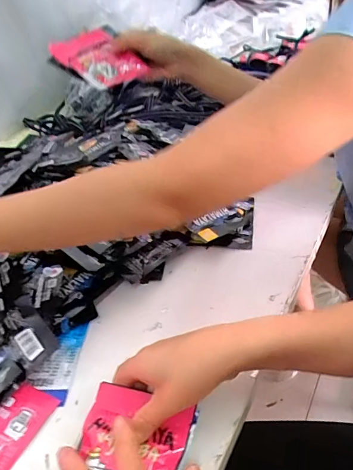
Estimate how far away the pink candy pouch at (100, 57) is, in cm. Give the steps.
Edge pixels: (48, 47), (149, 70)
Physical size ≈ 14.2 cm
Size in pixels = √((149 − 48)² + (70 − 47)²) = 104 px
Focal length ≈ 360 px
Distance = focal length × physical size / size in pixels = 360 × 14.2 / 104 = 49.2 cm
